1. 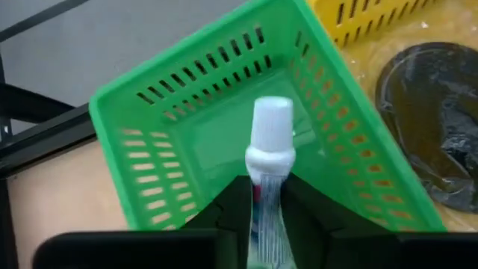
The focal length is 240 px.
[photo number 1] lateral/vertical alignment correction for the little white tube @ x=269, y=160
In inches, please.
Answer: 0.0 inches right and 0.6 inches up
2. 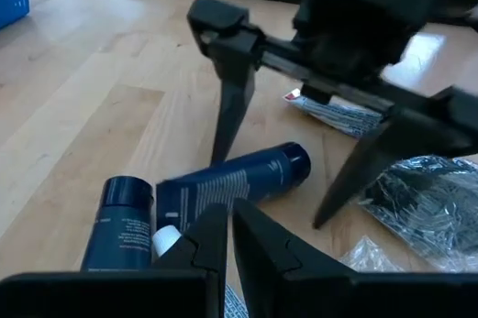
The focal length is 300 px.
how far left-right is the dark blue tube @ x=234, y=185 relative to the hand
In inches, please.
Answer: 0.4 inches right
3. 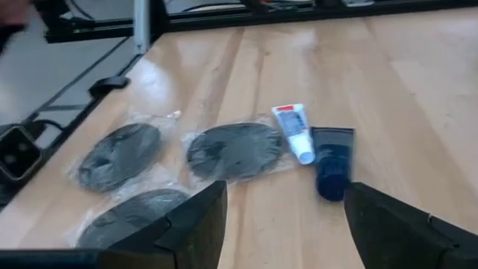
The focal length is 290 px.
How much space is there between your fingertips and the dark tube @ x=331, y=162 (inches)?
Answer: 5.5 inches
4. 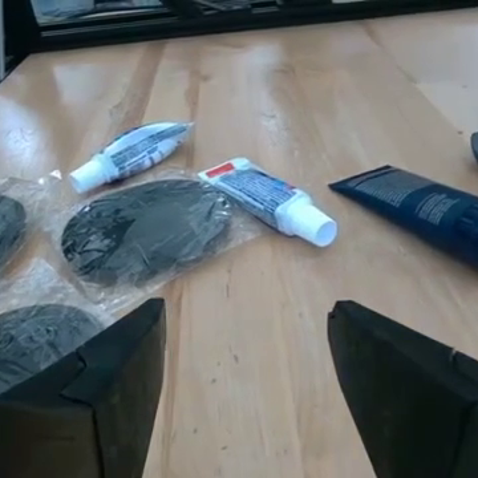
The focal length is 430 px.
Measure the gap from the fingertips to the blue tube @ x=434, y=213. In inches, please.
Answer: 5.7 inches
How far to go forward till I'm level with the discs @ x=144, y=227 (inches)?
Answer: 5.3 inches
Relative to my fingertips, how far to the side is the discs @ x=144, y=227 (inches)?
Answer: 1.8 inches left
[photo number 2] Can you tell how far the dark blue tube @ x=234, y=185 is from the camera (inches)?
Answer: 6.5 inches
